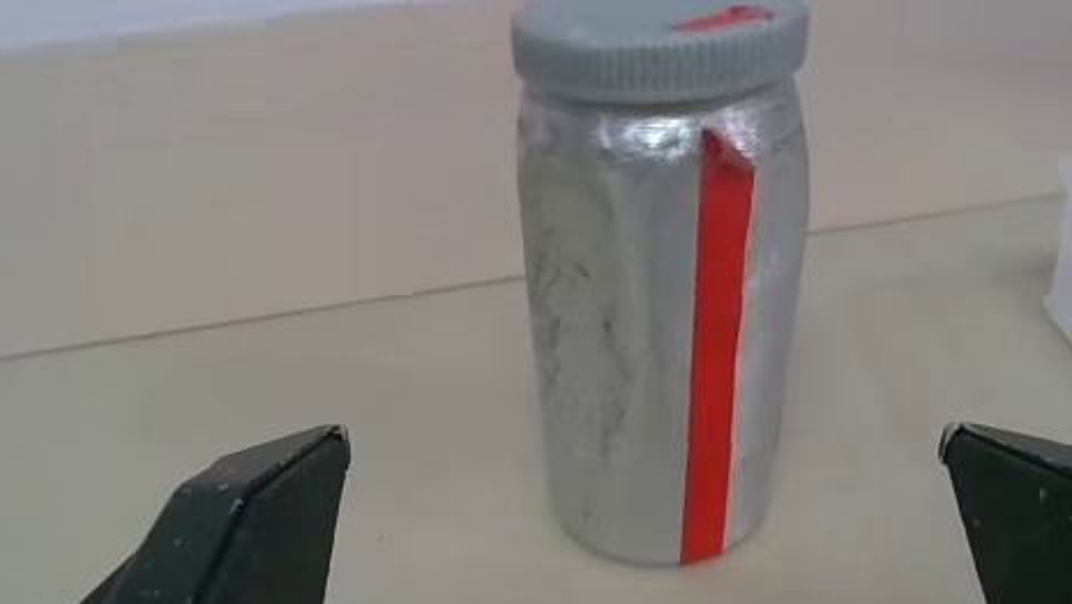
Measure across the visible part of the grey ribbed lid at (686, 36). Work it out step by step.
Physical size ≈ 4.8 cm
Edges: (512, 36), (805, 36)
Size in pixels = 805 - 512 = 293 px
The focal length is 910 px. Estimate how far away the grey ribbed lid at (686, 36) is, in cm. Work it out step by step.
Depth = focal length × physical size / size in pixels = 910 × 4.8 / 293 = 14.9 cm
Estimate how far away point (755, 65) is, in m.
0.144
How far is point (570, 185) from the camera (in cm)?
15.2
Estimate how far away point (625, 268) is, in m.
0.155
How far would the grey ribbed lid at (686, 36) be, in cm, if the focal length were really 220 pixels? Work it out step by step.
Depth = focal length × physical size / size in pixels = 220 × 4.8 / 293 = 3.6 cm
